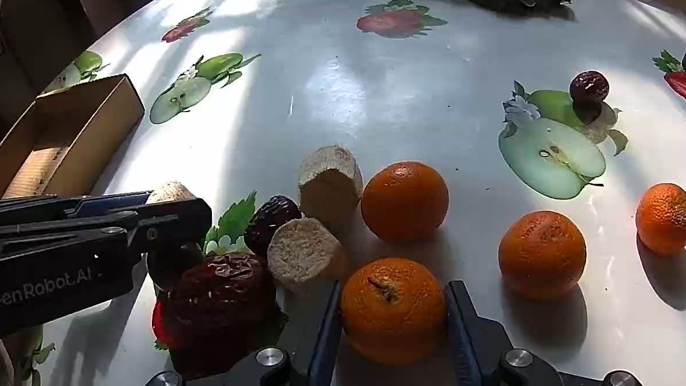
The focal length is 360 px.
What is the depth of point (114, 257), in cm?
8.0
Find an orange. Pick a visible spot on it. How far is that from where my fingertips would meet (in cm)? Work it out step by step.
Where the fingertips would meet: pixel (392, 295), depth ≈ 12.9 cm
Orange: pixel (393, 303), depth ≈ 10.3 cm
Forward = object depth − fingertip depth = 10.3 − 12.9 = -2.6 cm
Right of the fingertips ≈ 0.0 cm
Down from the fingertips ≈ -0.5 cm
Total distance = √(forward² + right² + down²) = √((-2.6)² + 0.0² + (-0.5)²) = 2.6 cm
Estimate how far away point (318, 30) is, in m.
0.272
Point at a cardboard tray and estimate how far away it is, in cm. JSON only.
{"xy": [104, 110], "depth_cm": 18.6}
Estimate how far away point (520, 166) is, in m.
0.165
